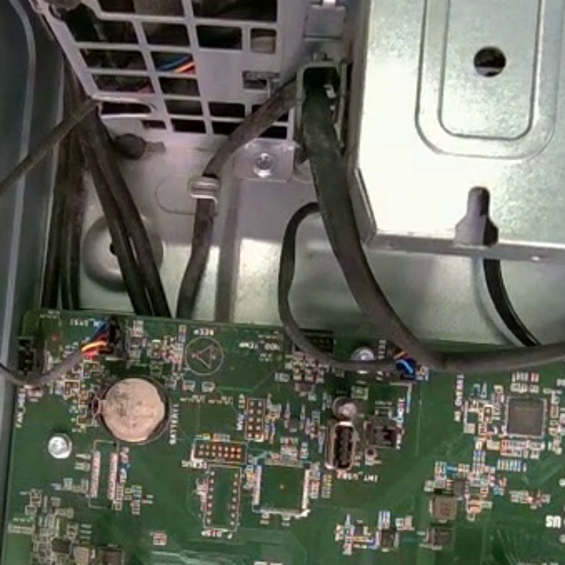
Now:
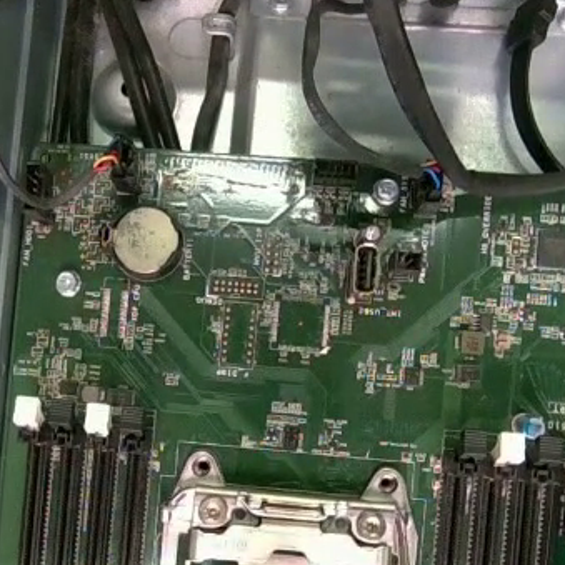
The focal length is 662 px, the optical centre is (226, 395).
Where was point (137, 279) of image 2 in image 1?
[125, 444]
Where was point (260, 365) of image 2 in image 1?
[243, 527]
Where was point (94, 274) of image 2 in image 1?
[84, 436]
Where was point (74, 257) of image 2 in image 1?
[65, 420]
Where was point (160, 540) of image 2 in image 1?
out of view
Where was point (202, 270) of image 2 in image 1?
[188, 435]
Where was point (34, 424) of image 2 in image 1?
out of view
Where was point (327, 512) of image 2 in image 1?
out of view
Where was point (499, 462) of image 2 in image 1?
out of view
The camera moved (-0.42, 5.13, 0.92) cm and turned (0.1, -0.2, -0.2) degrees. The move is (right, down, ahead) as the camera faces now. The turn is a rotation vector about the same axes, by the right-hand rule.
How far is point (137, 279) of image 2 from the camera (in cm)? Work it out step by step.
Match in image 1: (125, 444)
Lens distortion: small
Corrected for the turn = (125, 444) rotated by (-0.1, 0.2, 0.2) degrees = (127, 445)
Shift in y = 445 - 279 = 166 px
Pixels from centre = 445 - 395 = 50 px
Depth = (focal length × move down - pixels from centre × move ahead) / shift = (662 × 5.13 - 50 × 0.92) / 166 = (3396.06 - 46) / 166 = 3350.06 / 166 = 20.2 cm
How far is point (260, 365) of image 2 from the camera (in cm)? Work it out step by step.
Match in image 1: (243, 527)
Lens distortion: small
Corrected for the turn = (243, 527) rotated by (-0.1, 0.2, 0.2) degrees = (245, 528)
Shift in y = 528 - 365 = 163 px
Pixels from centre = 528 - 395 = 133 px
Depth = (focal length × move down - pixels from centre × move ahead) / shift = (662 × 5.13 - 133 × 0.92) / 163 = (3396.06 - 122.36) / 163 = 3273.7 / 163 = 20.1 cm
